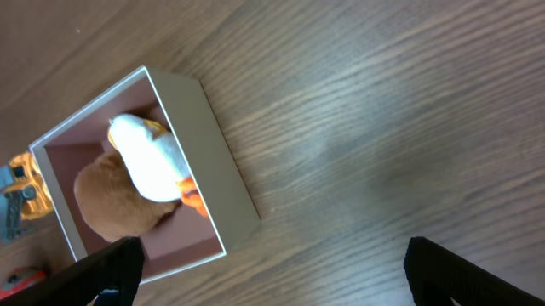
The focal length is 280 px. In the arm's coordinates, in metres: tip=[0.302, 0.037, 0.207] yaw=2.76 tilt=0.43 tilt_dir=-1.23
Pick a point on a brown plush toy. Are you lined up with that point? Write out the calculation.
Brown plush toy: pixel (122, 215)
Where the gripper would land: (329, 163)
Error right in the picture ≈ -0.218 m
Error up in the picture ≈ -0.059 m
Picture right, in the arm's axes = (cos(yaw), sin(yaw)) = (cos(2.76), sin(2.76)) = (-0.928, 0.372)
Picture up, in the arm's axes = (-sin(yaw), cos(yaw)) = (-0.372, -0.928)
Move = error right · picture right + error up · picture up = -0.218 · (-0.928, 0.372) + (-0.059) · (-0.372, -0.928) = (0.224, -0.026) m
Target = tip + move = (0.302, 0.037) + (0.224, -0.026) = (0.526, 0.011) m
Distance to move = √(0.224² + (-0.026)²) = 0.226 m
Lined up (within 0.02 m)? 0.226 ≥ 0.02, so no
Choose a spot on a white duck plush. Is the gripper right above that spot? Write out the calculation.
White duck plush: pixel (145, 143)
Where the gripper would land: (329, 163)
Error right in the picture ≈ -0.189 m
Error up in the picture ≈ 0.021 m
Picture right, in the arm's axes = (cos(yaw), sin(yaw)) = (cos(2.76), sin(2.76)) = (-0.928, 0.372)
Picture up, in the arm's axes = (-sin(yaw), cos(yaw)) = (-0.372, -0.928)
Move = error right · picture right + error up · picture up = -0.189 · (-0.928, 0.372) + 0.021 · (-0.372, -0.928) = (0.168, -0.090) m
Target = tip + move = (0.302, 0.037) + (0.168, -0.090) = (0.470, -0.053) m
Distance to move = √(0.168² + (-0.090)²) = 0.191 m
Lined up (within 0.02 m)? 0.191 ≥ 0.02, so no
